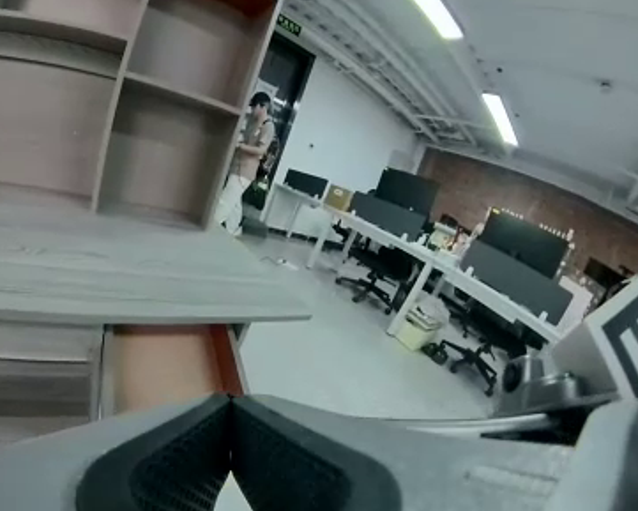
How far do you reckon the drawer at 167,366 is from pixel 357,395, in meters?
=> 1.356 meters
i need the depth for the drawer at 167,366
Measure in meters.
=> 0.328 meters
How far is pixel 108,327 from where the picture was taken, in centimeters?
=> 25.2 centimeters
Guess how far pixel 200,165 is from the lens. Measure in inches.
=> 24.0 inches
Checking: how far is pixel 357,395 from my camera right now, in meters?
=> 1.446 meters
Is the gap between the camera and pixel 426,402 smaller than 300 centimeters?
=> Yes
